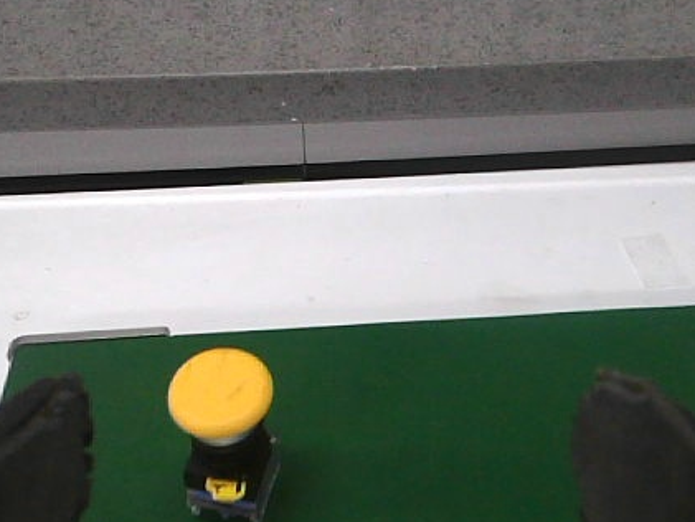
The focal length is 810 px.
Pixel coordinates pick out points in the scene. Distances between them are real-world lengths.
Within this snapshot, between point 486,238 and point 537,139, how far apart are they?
93mm

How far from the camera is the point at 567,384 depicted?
38.8cm

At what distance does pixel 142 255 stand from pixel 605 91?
331mm

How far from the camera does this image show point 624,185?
593 millimetres

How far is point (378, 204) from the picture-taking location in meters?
0.58

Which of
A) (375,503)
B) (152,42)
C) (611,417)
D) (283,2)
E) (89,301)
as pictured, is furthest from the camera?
(283,2)

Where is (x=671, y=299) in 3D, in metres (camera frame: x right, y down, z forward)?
(0.203, 0.024, 0.518)

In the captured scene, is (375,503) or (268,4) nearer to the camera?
(375,503)

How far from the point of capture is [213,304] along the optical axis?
51.1cm

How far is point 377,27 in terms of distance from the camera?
56.5cm

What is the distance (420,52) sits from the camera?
543 millimetres

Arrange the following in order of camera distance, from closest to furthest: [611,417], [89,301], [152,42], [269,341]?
[611,417] → [269,341] → [89,301] → [152,42]

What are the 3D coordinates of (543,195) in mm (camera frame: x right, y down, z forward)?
(141, -47, 585)

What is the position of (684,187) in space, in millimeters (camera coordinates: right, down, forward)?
(242, -53, 591)

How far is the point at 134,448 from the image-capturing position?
0.36 m

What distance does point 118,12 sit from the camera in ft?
1.90

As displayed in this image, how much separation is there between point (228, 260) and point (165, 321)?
0.205ft

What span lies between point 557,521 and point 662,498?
0.874 feet

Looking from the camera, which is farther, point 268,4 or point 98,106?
point 268,4

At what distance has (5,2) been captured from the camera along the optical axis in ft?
1.92

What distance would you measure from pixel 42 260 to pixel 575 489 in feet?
1.20

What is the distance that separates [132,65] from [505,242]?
0.900 feet

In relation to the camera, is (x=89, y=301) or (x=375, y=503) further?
(x=89, y=301)
